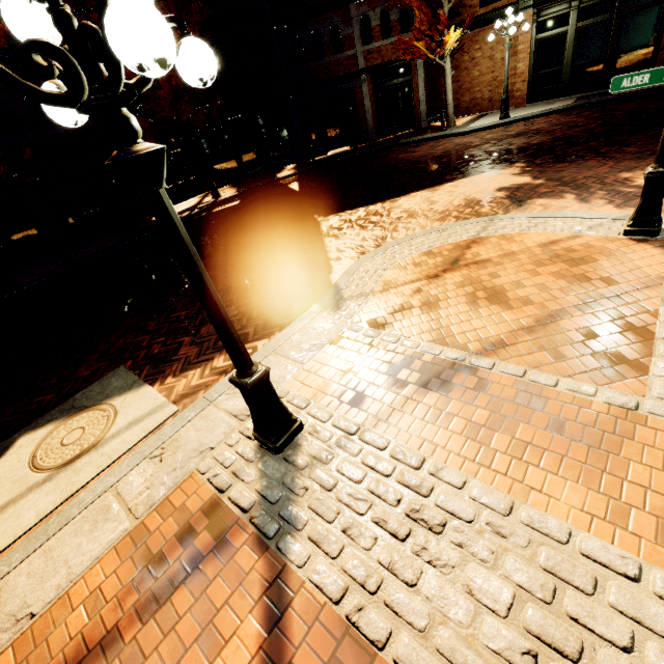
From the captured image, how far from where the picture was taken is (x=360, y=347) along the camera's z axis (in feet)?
13.9

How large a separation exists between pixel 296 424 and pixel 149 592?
65.1 inches

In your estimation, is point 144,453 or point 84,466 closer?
point 144,453

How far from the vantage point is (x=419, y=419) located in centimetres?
314

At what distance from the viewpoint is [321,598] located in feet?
7.22

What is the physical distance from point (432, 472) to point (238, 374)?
179 cm

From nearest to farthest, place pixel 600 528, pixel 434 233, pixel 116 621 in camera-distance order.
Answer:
pixel 600 528 → pixel 116 621 → pixel 434 233

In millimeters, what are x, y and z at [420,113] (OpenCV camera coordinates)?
(4964, -12221, 18578)

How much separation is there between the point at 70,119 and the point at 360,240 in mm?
6027

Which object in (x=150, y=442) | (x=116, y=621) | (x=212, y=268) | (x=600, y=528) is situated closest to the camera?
(x=600, y=528)

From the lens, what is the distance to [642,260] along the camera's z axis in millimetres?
4262

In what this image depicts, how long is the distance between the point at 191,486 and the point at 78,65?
3.17 meters

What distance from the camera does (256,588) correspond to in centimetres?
234

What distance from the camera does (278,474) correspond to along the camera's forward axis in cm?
301

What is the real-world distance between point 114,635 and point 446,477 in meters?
2.63

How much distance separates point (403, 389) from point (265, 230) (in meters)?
8.07

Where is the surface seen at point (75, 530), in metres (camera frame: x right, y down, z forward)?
(-2.36, 1.82, 3.05)

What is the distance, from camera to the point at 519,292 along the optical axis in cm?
433

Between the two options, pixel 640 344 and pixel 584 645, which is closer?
pixel 584 645

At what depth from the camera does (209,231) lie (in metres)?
11.7

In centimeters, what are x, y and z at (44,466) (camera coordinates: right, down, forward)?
(-349, 163, 402)

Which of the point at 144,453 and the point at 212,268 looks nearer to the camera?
the point at 144,453

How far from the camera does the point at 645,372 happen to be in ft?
9.76
